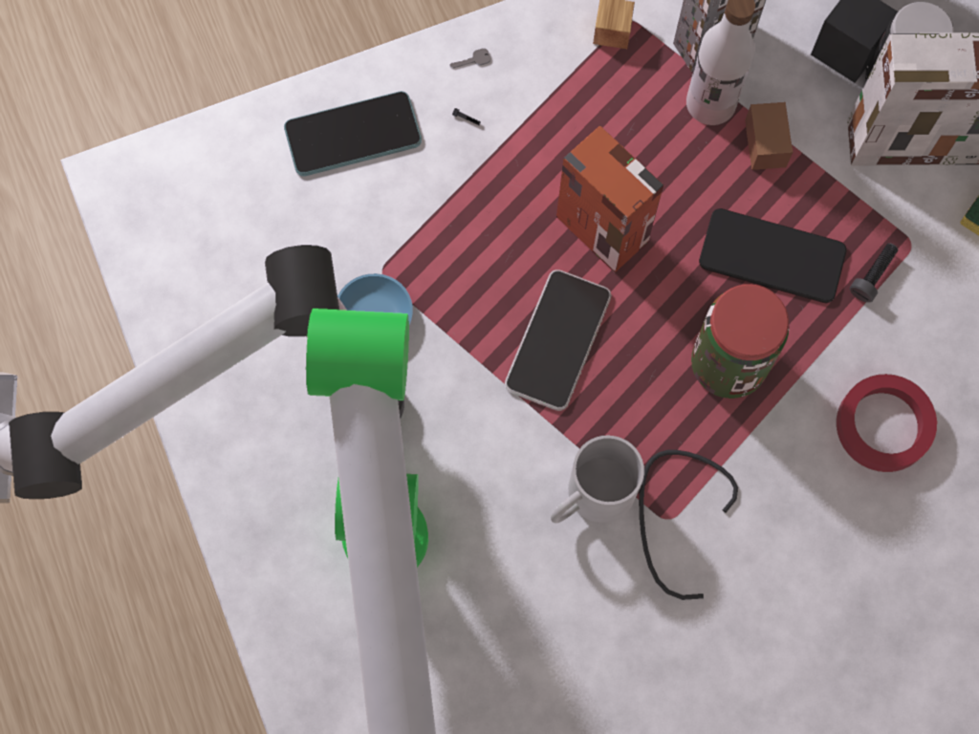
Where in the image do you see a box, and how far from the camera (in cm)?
[852,35], 190.0 cm

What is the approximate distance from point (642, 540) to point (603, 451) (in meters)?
0.11

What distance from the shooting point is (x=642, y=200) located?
1749 mm

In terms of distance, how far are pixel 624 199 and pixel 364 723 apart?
24.52 inches

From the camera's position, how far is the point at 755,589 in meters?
1.80

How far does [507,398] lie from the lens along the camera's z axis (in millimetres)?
1859

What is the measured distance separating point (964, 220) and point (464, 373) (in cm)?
60.7

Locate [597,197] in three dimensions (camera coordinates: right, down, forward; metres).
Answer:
(0.115, -0.182, 1.769)

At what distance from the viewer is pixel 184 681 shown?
104.96 inches

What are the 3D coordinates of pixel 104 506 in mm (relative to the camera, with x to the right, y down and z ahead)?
(-642, 232, 2749)

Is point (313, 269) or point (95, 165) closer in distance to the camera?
point (313, 269)

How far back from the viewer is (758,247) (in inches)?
75.02

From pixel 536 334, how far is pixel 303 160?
347 mm

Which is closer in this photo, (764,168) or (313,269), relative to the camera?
(313,269)

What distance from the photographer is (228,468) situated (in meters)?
1.83

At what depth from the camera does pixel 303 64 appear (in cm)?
298.9

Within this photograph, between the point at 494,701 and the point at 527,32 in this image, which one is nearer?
the point at 494,701

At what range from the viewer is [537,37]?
199.1cm

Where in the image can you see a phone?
[557, 340]
